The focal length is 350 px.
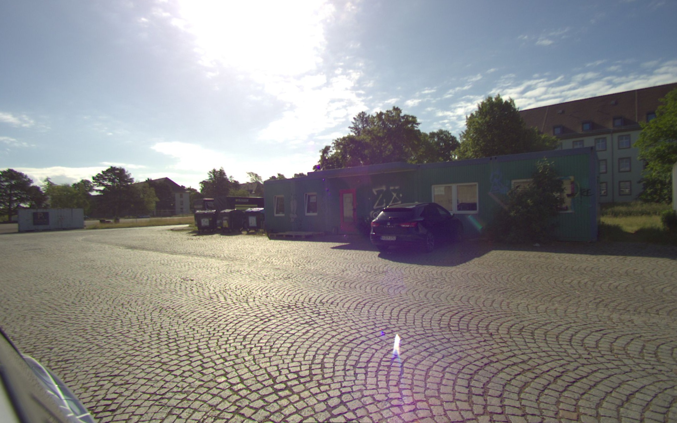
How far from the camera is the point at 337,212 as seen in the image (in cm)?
1742

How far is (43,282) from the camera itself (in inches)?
312

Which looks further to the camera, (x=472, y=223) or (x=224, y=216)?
(x=224, y=216)

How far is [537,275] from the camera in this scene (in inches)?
273

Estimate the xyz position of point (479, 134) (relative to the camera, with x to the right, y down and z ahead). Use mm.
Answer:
(15300, -7784, 36937)

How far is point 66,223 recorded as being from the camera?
43232 mm

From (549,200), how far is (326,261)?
7.47 meters

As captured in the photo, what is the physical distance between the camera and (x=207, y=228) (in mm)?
23158

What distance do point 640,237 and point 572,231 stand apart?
3013mm

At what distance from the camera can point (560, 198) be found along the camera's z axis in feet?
39.1

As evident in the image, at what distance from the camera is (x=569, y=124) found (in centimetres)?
6069

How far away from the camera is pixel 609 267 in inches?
288

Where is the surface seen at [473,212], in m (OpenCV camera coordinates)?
(5.35, 0.09, 13.46)

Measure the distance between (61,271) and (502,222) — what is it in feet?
44.0

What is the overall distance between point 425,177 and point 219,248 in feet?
29.3

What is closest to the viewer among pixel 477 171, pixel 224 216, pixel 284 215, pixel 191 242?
pixel 477 171

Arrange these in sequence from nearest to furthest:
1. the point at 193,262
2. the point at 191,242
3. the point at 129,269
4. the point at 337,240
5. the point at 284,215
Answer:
the point at 129,269 < the point at 193,262 < the point at 337,240 < the point at 191,242 < the point at 284,215

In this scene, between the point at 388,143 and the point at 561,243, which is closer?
the point at 561,243

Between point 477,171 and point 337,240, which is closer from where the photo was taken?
point 477,171

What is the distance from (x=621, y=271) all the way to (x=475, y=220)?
21.5 feet

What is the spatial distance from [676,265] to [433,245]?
16.7 ft

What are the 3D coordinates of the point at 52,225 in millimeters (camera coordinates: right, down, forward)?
(-33699, 1747, 42221)

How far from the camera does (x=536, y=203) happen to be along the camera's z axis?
36.2 feet
